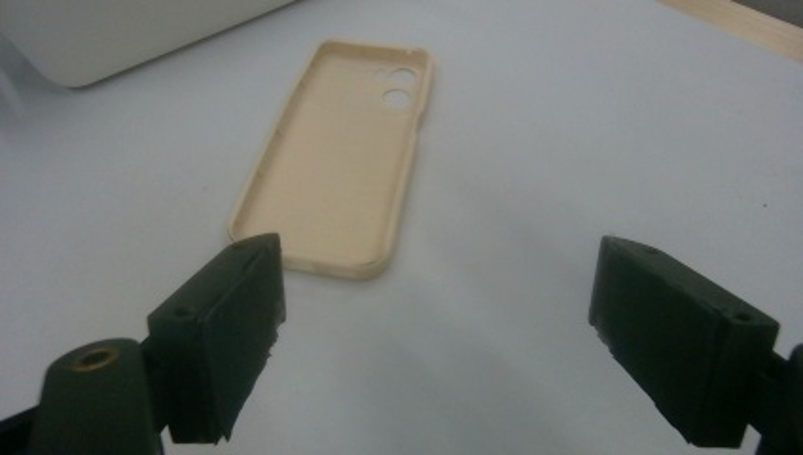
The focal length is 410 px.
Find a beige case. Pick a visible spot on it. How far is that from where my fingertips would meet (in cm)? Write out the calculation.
Where the fingertips would meet: pixel (433, 251), depth: about 11.2 cm
Beige case: pixel (324, 192), depth: about 22.2 cm
Forward = object depth - fingertip depth = 22.2 - 11.2 = 11.0 cm
Right of the fingertips: about -5.0 cm
Down from the fingertips: about -2.6 cm
Distance = sqrt(forward^2 + right^2 + down^2) = sqrt(11.0^2 + (-5.0)^2 + (-2.6)^2) = 12.4 cm
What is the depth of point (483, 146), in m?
0.240
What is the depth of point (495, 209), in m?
0.217
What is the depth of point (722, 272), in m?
0.198
